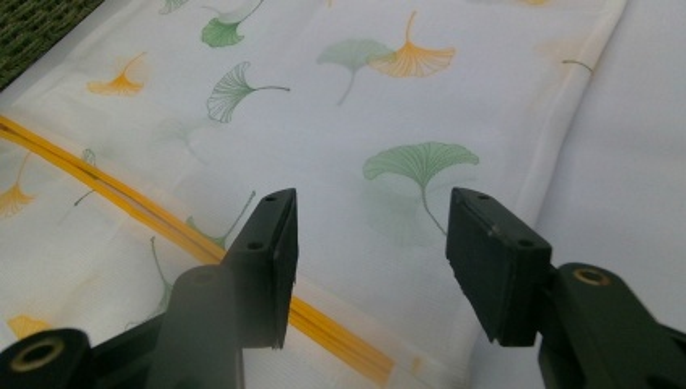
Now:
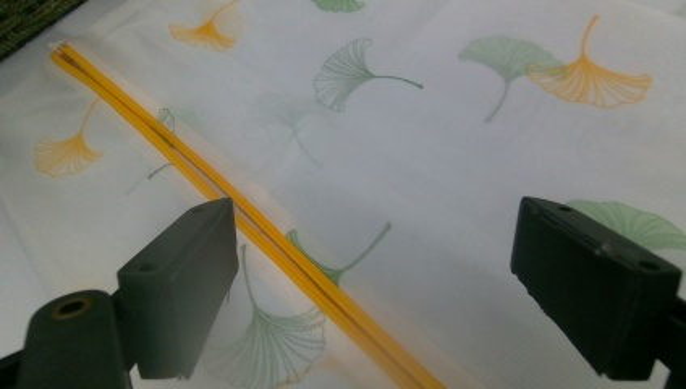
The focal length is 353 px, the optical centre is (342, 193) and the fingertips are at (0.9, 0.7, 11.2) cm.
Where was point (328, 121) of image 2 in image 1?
[218, 131]
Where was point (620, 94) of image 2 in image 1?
[434, 65]
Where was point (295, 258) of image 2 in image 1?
[193, 238]
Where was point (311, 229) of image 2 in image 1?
[204, 213]
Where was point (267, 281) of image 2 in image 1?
[173, 260]
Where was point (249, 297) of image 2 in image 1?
[161, 277]
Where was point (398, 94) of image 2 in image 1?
[272, 99]
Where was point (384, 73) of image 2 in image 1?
[260, 86]
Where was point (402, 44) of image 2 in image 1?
[273, 61]
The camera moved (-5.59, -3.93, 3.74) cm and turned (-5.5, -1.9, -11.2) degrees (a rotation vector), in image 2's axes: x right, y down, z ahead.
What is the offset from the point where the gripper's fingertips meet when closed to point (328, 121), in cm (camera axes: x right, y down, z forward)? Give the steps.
Match in image 1: (218, 131)
Lens distortion: small
Corrected for the turn = (218, 131) rotated by (5.5, 1.9, 11.2) degrees = (246, 74)
Shift in x = 246 - 328 = -82 px
Pixels from centre = 246 - 342 = -96 px
Depth = (focal length · move right - pixels from centre · move ahead) / shift = (353 · (-5.59) - (-96) · 3.74) / (-82) = (-1973.27 - (-359.04)) / (-82) = -1614.23 / (-82) = 19.7 cm
Right of the camera = (x - centre x) · depth / focal length = (328 - 342) · 19.7 / 353 = -0.8 cm
Down from the camera = (y - centre y) · depth / focal length = (121 - 193) · 19.7 / 353 = -4.0 cm
Offset = (right, down, depth) - fingertips = (-0.8, -4.0, 19.7) - (0.9, 0.7, 11.2) = (-1.7, -4.7, 8.5) cm
Between the fingers? no
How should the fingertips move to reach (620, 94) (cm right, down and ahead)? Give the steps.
Match in image 1: (434, 65)
Lens distortion: small
Corrected for the turn = (434, 65) rotated by (5.5, 1.9, 11.2) degrees = (478, 47)
Shift in x = 478 - 620 = -142 px
Pixels from centre = 478 - 342 = 136 px
Depth = (focal length · move right - pixels from centre · move ahead) / shift = (353 · (-5.59) - 136 · 3.74) / (-142) = (-1973.27 - 508.64) / (-142) = -2481.91 / (-142) = 17.5 cm
Right of the camera = (x - centre x) · depth / focal length = (620 - 342) · 17.5 / 353 = 13.8 cm
Down from the camera = (y - centre y) · depth / focal length = (94 - 193) · 17.5 / 353 = -4.9 cm
Offset = (right, down, depth) - fingertips = (13.8, -4.9, 17.5) - (0.9, 0.7, 11.2) = (12.9, -5.6, 6.3) cm
Between the fingers? no
